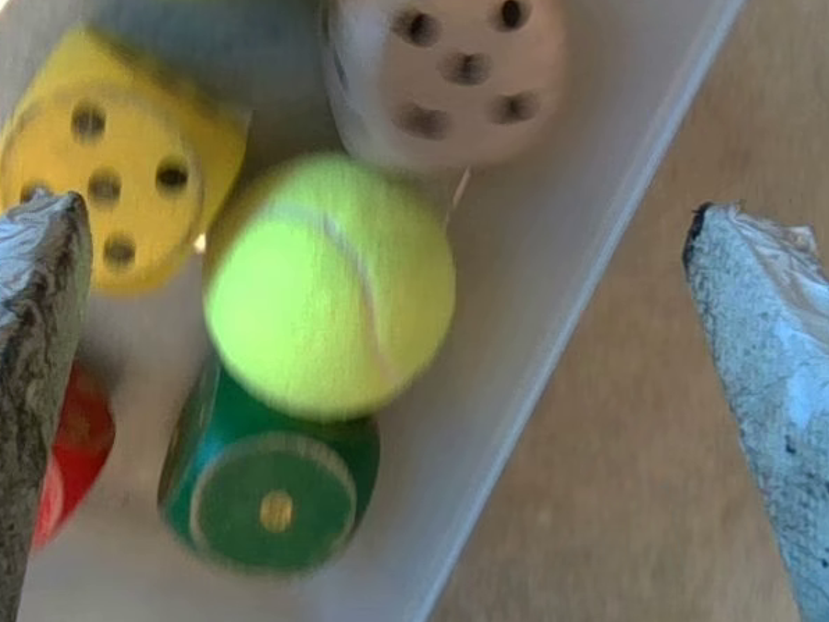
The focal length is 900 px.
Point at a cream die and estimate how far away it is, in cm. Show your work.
Pixel: (445, 56)
Opposite edges: (327, 68), (567, 46)
Apparent span = √((567 - 327)² + (68 - 46)²) = 241 px
Real span ≈ 5.9 cm
Depth = focal length × real span / apparent span = 900 × 5.9 / 241 = 22.0 cm
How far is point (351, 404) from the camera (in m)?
0.222
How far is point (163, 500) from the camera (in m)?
0.258
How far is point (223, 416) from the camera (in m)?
0.238
